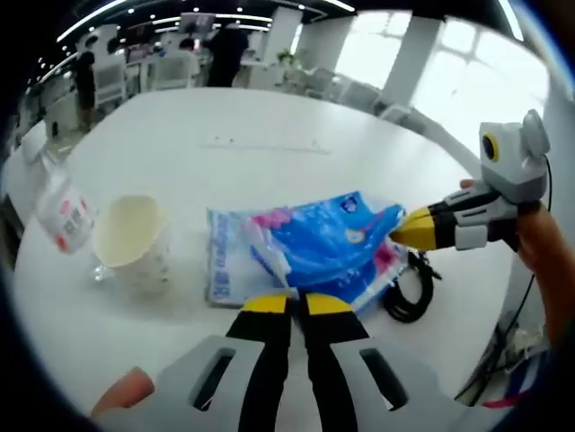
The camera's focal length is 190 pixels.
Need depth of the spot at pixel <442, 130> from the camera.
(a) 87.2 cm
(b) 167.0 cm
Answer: b
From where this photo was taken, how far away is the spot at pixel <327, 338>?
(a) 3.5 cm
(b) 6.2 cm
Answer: b
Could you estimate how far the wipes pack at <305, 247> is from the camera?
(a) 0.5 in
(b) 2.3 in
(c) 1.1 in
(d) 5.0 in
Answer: d
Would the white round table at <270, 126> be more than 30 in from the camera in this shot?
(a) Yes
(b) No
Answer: b
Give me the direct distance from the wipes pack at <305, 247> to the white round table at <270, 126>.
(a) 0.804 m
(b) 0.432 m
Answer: b
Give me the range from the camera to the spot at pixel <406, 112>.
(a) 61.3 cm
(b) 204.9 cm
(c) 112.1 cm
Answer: c
